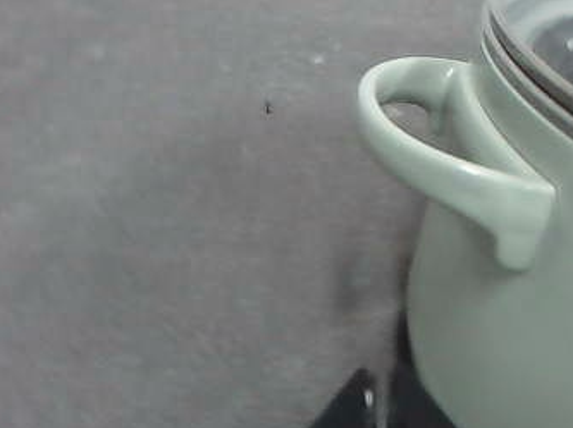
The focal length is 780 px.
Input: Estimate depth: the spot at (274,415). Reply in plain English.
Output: Approximately 28.1cm.
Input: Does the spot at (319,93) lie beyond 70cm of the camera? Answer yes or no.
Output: No
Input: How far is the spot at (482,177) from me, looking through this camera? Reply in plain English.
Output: About 17.6cm.
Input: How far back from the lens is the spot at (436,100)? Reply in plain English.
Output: 23.5cm from the camera.
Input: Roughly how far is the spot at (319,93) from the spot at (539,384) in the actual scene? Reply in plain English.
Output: About 33.7cm.
